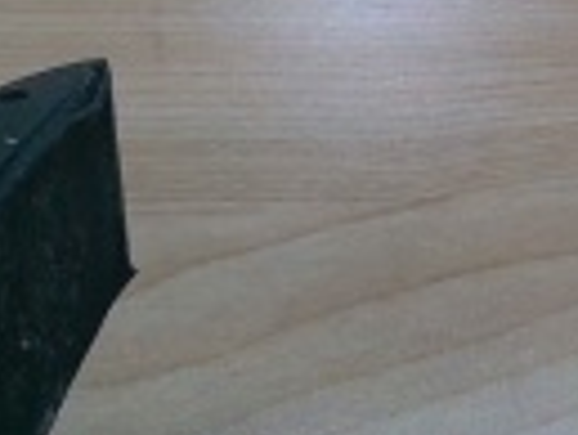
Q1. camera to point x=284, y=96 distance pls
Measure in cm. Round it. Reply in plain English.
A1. Point x=284, y=96 has a depth from the camera of 16 cm.

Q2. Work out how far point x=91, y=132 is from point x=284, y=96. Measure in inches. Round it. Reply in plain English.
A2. The straight-line distance between point x=91, y=132 and point x=284, y=96 is 3 in.

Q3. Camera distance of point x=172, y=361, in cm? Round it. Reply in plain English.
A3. The distance from the camera to point x=172, y=361 is 13 cm.

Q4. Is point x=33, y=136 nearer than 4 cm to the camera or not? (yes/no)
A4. No

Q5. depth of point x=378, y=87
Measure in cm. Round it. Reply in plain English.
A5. The z-distance from the camera to point x=378, y=87 is 17 cm.

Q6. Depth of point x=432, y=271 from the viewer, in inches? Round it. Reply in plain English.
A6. Point x=432, y=271 lies at roughly 6 in from the camera.

